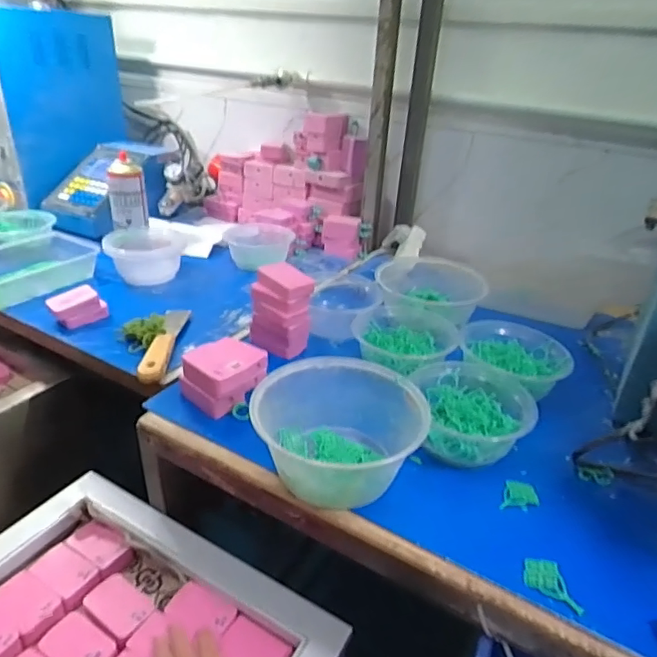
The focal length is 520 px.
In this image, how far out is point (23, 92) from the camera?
1012 millimetres

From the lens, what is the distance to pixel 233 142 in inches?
48.81

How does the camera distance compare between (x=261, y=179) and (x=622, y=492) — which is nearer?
(x=622, y=492)

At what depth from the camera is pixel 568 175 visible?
909 millimetres

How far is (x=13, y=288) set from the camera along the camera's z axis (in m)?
0.808

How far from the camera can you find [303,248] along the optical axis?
1.066 m

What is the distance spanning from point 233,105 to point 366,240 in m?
0.468

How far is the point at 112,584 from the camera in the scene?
1.922 ft

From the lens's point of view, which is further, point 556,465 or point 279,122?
point 279,122

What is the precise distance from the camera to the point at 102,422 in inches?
31.76

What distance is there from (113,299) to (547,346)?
2.221 ft

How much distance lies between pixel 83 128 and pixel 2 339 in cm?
50.3

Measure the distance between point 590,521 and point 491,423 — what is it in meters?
0.127

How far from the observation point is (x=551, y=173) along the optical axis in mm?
963

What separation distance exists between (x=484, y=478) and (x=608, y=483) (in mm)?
120

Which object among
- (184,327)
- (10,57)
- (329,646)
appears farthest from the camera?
(10,57)

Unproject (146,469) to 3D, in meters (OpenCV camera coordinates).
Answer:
(-0.220, 0.171, 0.629)

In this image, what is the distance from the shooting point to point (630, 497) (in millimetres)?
509

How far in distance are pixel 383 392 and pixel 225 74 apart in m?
0.964

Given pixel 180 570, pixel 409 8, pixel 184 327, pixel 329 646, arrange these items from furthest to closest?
pixel 409 8, pixel 184 327, pixel 180 570, pixel 329 646

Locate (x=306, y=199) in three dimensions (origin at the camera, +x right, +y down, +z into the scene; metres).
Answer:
(-0.046, -0.272, 1.097)

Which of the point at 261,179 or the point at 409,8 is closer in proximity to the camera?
the point at 409,8

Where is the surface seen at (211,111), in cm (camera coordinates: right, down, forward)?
(-27.7, -51.6, 123.8)
